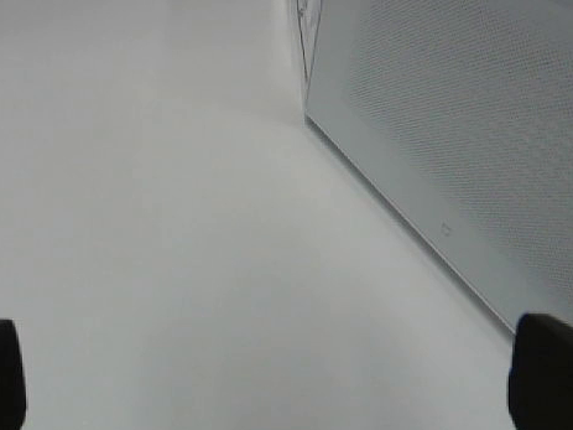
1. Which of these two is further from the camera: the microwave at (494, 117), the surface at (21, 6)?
surface at (21, 6)
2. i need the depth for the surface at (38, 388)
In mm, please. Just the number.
327
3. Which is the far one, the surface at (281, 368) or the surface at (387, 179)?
surface at (387, 179)
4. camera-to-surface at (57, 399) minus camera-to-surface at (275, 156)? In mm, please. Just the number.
-144
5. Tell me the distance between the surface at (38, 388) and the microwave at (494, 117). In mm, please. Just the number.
282
